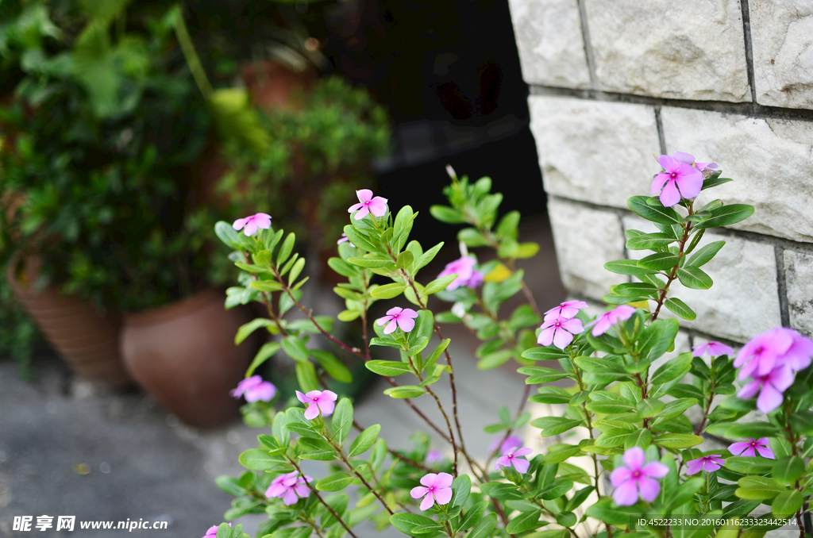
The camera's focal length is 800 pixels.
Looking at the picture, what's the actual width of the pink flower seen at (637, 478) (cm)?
Roughly 3.6 cm

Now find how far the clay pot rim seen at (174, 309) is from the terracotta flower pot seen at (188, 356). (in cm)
Roughly 8.9 cm

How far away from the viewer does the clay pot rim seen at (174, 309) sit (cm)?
Roughly 141.4 cm

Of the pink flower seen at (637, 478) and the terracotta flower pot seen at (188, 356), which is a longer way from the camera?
The terracotta flower pot

